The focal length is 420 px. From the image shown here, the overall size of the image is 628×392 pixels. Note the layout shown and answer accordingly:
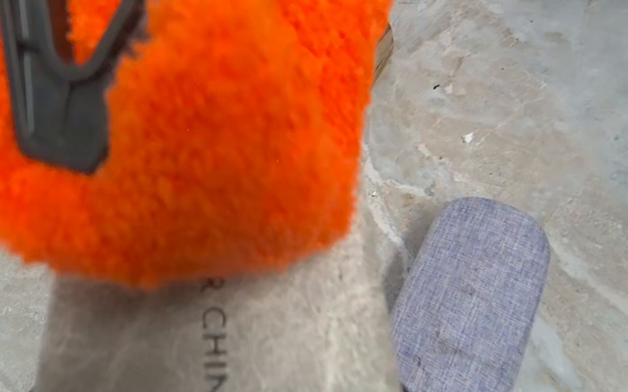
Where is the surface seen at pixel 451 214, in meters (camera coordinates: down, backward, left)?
(0.009, -0.275, -0.077)

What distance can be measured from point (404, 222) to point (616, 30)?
200 millimetres

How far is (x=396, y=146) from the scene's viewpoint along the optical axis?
1.104 feet

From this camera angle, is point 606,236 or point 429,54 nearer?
point 606,236

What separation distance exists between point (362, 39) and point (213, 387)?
0.058 meters

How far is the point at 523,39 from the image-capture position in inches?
13.94

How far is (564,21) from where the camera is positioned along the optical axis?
354 mm

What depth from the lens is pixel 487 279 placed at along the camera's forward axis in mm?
255

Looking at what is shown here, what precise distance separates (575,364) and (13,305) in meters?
0.410

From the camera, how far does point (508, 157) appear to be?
1.042 ft

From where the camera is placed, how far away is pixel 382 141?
341mm

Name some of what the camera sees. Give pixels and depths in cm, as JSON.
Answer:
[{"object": "table", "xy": [597, 28], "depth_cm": 34.6}]

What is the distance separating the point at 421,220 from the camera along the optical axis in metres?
0.310

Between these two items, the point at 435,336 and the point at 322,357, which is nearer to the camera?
the point at 322,357

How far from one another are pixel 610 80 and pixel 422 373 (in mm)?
230

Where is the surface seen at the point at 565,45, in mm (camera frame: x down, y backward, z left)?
(-106, -345, -177)

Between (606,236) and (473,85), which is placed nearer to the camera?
(606,236)

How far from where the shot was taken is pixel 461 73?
0.353 m
